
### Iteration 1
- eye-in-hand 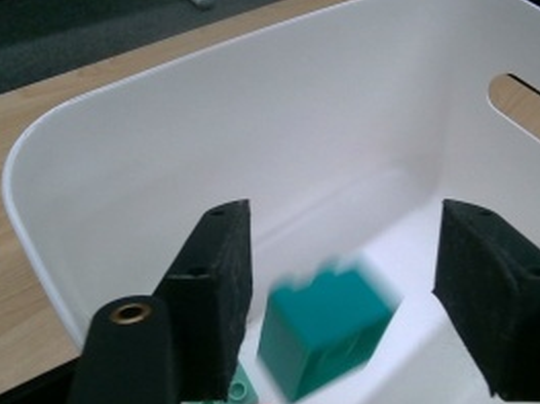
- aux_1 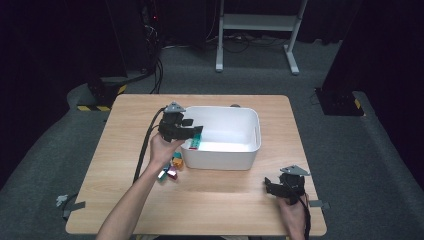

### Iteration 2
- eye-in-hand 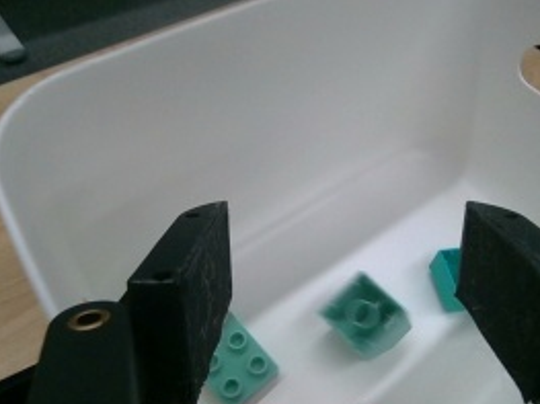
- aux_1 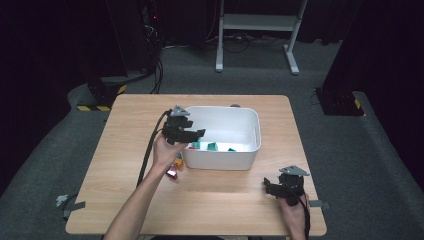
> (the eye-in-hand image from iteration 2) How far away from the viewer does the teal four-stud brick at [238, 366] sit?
8.5 inches
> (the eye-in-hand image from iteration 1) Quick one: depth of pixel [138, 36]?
59.3 inches
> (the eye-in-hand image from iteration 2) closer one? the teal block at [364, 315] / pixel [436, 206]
The teal block at [364, 315]
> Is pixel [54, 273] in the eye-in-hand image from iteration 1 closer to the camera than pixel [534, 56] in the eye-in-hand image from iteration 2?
Yes
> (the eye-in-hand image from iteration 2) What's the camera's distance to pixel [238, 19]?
6.6 inches
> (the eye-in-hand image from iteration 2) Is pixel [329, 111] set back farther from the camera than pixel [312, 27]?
Yes
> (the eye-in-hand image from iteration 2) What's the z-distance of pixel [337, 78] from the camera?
8.9 inches
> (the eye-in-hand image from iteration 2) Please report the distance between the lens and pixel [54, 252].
5.6 inches
